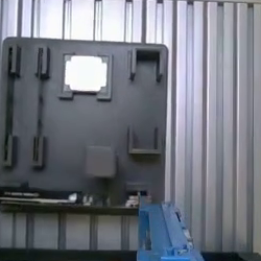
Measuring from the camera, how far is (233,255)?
49.7 centimetres

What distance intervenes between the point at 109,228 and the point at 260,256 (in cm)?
18.7

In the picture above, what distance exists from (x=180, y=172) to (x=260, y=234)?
0.131 meters

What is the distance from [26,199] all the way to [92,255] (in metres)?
0.118

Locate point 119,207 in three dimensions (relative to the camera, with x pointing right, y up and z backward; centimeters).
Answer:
(-1.1, -8.1, -43.3)

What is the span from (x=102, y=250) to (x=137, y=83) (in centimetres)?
21.1

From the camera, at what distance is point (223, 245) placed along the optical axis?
515mm

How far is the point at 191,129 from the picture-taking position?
1.725 ft

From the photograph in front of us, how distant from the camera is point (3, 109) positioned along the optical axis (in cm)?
49.9

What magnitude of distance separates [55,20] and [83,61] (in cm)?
7.2

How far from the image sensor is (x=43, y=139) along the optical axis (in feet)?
1.648

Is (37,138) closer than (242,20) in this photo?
Yes

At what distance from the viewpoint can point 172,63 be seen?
20.87 inches

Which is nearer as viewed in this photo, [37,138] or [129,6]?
[37,138]

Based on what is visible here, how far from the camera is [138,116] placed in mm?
512

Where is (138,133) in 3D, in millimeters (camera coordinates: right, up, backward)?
(10, -3, -510)

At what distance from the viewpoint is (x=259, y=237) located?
0.518m

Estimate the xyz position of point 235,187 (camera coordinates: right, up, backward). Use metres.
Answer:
(0.135, -0.073, -0.522)

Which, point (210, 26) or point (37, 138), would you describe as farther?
point (210, 26)

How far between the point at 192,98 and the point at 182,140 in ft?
0.182

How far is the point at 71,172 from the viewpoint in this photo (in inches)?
19.74
